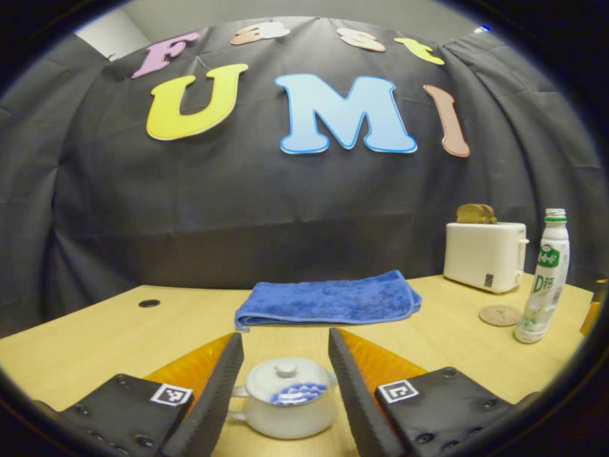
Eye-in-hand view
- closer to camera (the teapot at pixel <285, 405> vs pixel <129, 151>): The teapot at pixel <285, 405>.
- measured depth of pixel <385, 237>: 58 cm.
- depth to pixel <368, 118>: 56 cm.
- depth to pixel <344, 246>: 57 cm.
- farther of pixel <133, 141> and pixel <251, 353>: Pixel <133, 141>.
